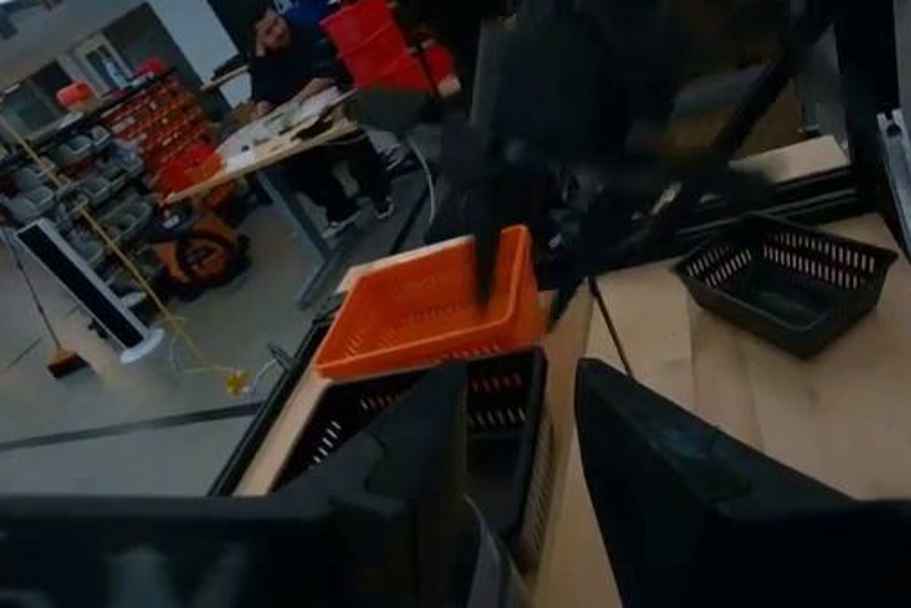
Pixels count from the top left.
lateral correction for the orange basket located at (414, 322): left
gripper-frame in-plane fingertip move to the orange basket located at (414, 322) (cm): 6 left, 14 down
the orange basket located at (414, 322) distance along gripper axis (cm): 35
